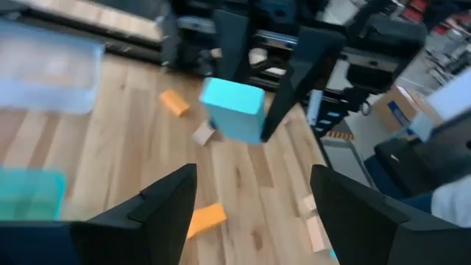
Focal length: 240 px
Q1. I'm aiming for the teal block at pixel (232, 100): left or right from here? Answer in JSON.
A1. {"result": "left"}

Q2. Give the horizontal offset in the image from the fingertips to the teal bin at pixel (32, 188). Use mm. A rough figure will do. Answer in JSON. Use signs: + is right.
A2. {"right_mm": -274}

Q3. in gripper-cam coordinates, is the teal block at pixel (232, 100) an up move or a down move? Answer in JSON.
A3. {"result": "up"}

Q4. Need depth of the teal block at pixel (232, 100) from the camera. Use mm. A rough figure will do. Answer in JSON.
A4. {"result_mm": 121}

